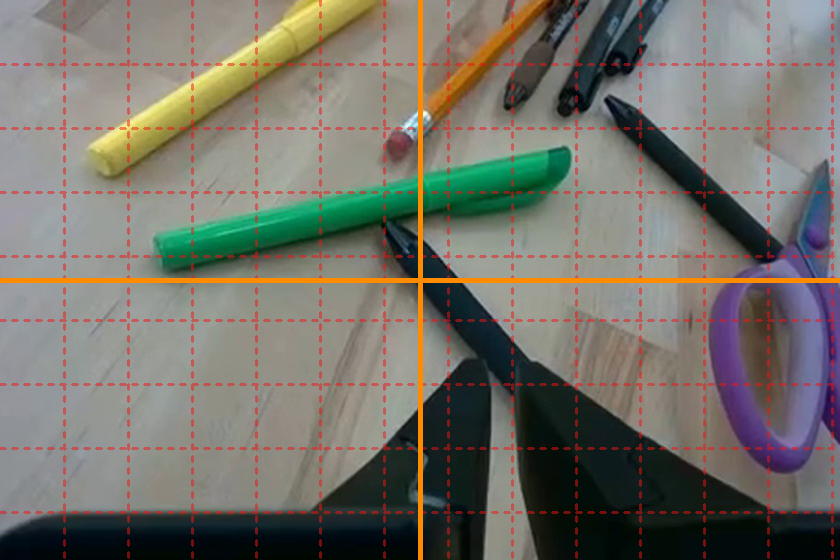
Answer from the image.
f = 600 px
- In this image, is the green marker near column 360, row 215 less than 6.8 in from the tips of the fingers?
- yes
